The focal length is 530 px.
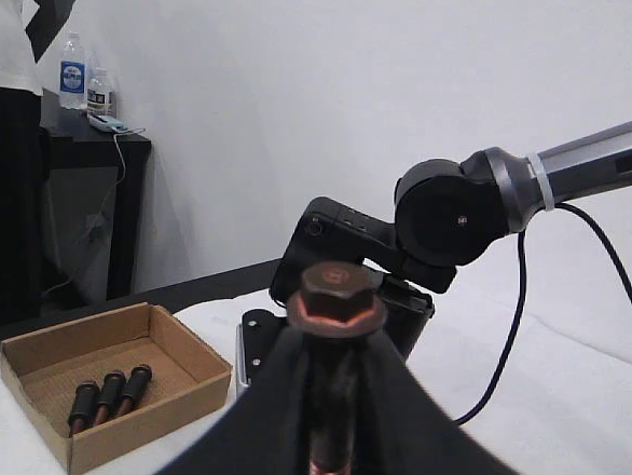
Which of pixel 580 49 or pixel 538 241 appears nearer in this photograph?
pixel 580 49

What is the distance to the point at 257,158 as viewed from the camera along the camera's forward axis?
1.15 m

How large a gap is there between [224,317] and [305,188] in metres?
0.44

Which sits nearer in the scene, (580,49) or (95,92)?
(580,49)

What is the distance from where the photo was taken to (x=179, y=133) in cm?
134.5

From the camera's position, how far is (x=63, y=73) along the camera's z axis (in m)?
1.57

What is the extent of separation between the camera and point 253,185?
1175 mm

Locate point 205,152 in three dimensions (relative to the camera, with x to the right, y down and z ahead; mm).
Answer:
(-266, -204, 1280)

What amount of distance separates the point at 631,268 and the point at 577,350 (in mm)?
143

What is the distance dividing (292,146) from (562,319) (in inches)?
22.68

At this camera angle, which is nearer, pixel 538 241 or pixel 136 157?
pixel 538 241

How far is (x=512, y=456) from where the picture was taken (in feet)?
1.77

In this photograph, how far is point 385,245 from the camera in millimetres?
362

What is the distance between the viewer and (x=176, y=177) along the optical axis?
4.607 ft

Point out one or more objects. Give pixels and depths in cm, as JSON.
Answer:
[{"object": "bolt", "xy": [342, 296], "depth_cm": 9.5}, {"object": "box", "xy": [128, 435], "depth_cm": 45.0}]

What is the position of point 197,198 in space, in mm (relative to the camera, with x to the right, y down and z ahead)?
(-299, -100, 1350)

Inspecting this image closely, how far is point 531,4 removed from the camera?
0.69 metres

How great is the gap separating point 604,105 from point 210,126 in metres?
0.84
